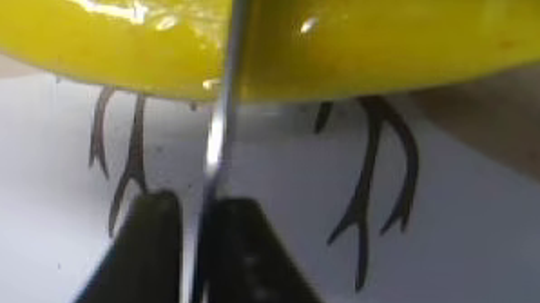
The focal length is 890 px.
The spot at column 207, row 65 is 3 cm above the table.
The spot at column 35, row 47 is 3 cm above the table.
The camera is 17 cm above the table.
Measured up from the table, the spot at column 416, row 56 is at 3 cm.
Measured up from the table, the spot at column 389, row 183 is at 0 cm.
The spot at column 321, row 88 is 3 cm above the table.
